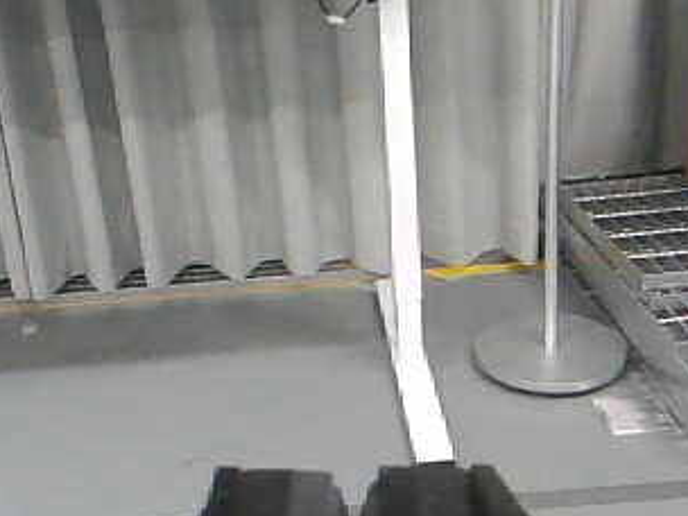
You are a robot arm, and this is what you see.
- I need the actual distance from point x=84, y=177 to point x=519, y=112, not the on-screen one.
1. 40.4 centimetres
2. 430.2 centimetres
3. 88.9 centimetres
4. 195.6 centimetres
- 3. 88.9 centimetres
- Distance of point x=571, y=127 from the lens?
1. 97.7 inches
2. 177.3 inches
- 1. 97.7 inches
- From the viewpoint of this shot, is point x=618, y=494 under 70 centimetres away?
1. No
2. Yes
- 1. No
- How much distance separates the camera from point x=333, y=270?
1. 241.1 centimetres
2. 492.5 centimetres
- 1. 241.1 centimetres
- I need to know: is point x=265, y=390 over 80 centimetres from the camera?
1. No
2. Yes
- 2. Yes
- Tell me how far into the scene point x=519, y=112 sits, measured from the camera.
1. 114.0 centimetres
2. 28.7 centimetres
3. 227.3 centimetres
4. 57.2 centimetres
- 3. 227.3 centimetres
